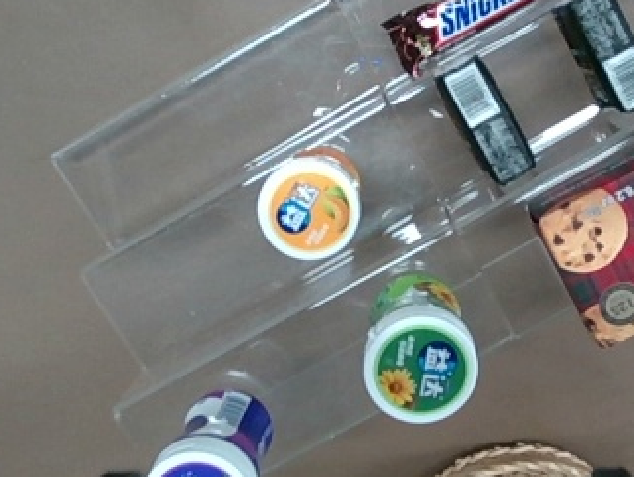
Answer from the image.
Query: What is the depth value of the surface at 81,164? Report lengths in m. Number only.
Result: 0.596
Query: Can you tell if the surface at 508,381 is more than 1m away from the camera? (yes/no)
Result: no
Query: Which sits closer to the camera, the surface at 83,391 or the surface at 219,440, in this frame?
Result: surface at 219,440
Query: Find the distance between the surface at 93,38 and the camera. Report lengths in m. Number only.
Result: 0.579
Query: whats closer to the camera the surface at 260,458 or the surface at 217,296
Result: surface at 260,458
